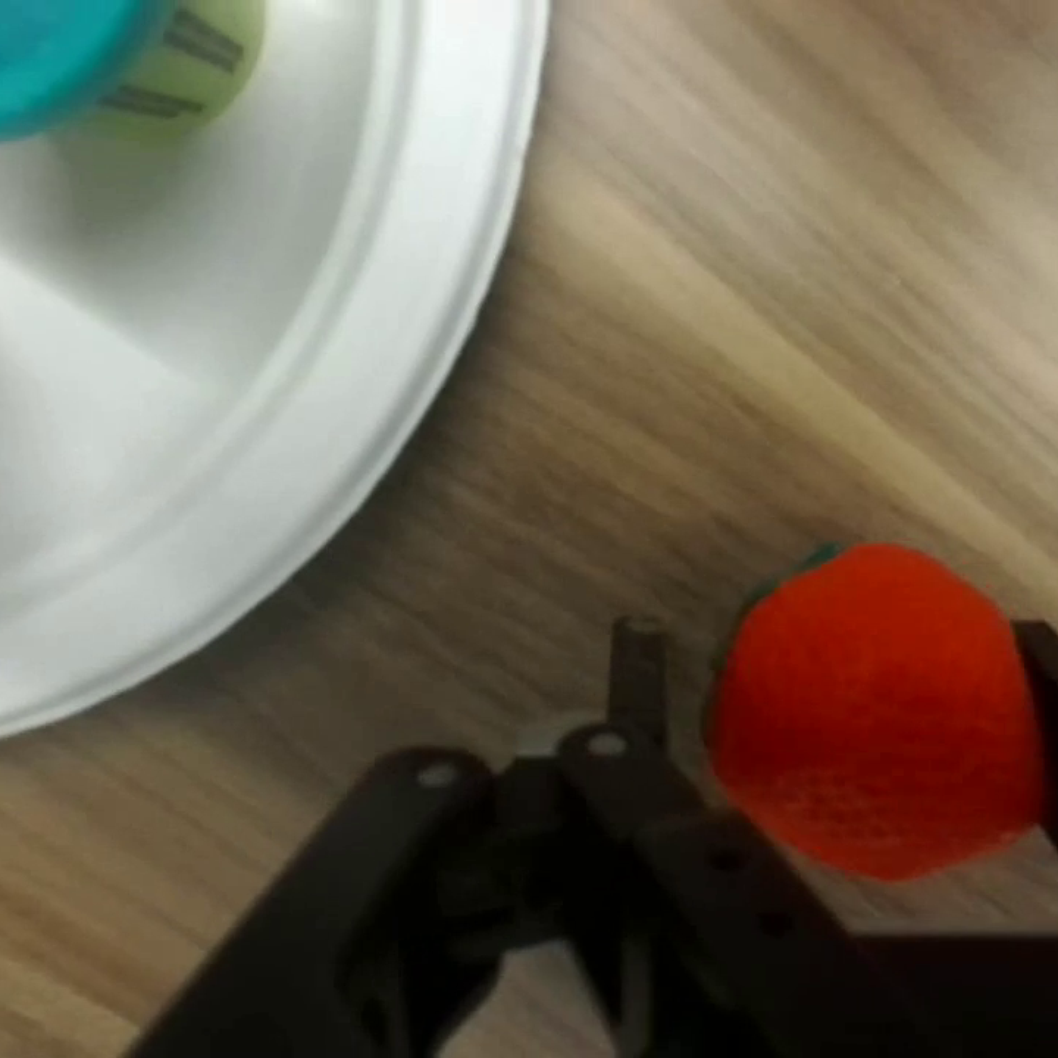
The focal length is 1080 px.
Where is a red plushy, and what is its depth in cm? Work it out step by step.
Position in the image: (876, 722)
Endpoints: (810, 568), (932, 873)
Size in pixels = √((932 − 810)² + (873 − 568)²) = 328 px
Physical size ≈ 4.4 cm
Distance from the camera = focal length × physical size ÷ size in pixels = 1080 × 4.4 ÷ 328 = 14.5 cm
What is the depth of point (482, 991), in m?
0.12
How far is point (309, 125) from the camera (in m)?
0.15
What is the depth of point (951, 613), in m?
0.15
